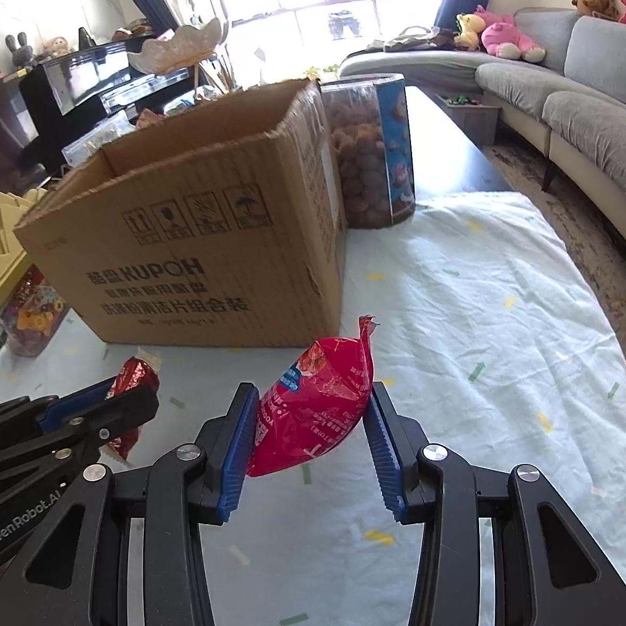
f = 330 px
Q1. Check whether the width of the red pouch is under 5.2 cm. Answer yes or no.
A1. Yes

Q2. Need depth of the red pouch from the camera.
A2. ~10.0 cm

